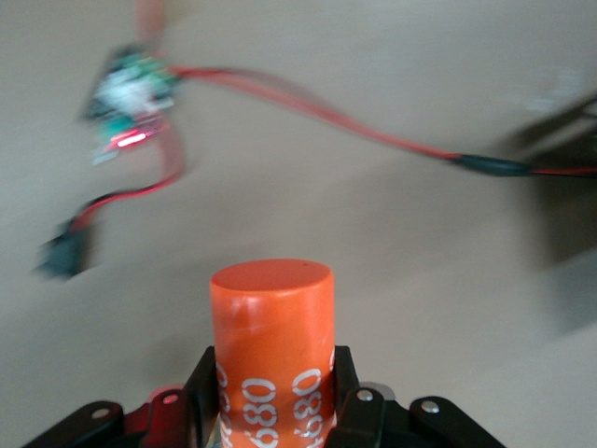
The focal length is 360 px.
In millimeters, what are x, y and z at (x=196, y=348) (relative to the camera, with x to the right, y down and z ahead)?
(-80, 92, 275)

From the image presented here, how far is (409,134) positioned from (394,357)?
17.7 centimetres

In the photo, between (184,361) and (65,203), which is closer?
(65,203)

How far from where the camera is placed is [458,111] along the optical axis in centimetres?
23.8

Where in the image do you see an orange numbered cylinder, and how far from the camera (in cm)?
(271,346), 11.9 cm

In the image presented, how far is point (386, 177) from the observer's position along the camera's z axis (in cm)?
24.8

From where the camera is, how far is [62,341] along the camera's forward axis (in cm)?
26.2

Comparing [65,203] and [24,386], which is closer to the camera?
[65,203]

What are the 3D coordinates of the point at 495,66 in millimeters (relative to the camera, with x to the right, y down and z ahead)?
(125, -104, 231)

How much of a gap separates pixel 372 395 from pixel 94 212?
0.683 ft

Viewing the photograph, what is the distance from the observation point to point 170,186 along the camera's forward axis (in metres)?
0.23

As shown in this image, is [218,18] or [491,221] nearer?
[218,18]

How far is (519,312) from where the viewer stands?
29.5 centimetres

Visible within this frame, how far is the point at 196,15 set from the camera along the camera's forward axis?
0.20m

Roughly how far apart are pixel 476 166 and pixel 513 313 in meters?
0.13

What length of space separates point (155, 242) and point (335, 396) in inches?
6.55

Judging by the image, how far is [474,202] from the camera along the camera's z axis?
26.0 centimetres

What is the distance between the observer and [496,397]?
1.058ft
